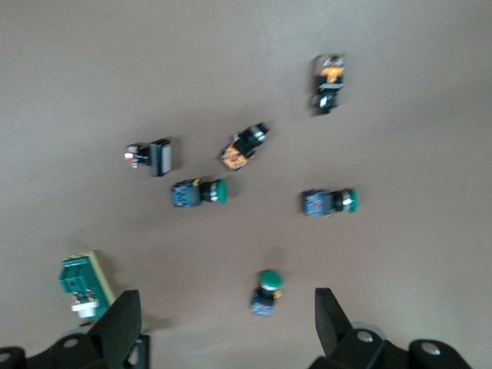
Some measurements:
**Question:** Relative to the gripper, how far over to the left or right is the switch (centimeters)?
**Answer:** 25.3 centimeters left.

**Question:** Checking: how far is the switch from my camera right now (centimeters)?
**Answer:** Somewhere near 47.2 centimeters.

